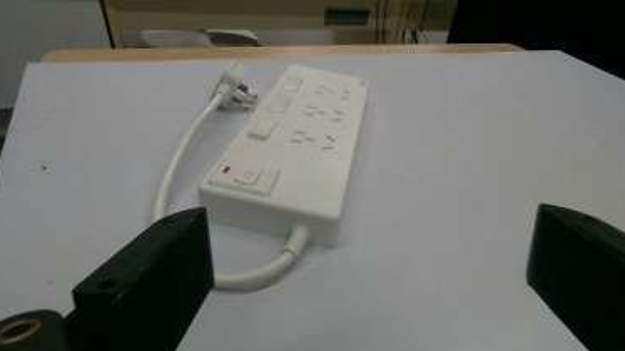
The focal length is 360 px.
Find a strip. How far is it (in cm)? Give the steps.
Location: (299, 142)
Edges: (233, 138), (351, 164)
Size in the image = √((351 - 233)² + (164 - 138)²) = 121 px
Real size ≈ 8.5 cm
Depth = focal length × real size / size in the image = 360 × 8.5 / 121 = 25.3 cm
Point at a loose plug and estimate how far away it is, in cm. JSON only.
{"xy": [236, 86], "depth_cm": 32.0}
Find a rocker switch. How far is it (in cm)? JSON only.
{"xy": [249, 178], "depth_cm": 22.0}
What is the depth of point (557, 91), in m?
0.506
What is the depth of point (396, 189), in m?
0.280
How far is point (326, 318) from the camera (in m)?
0.188
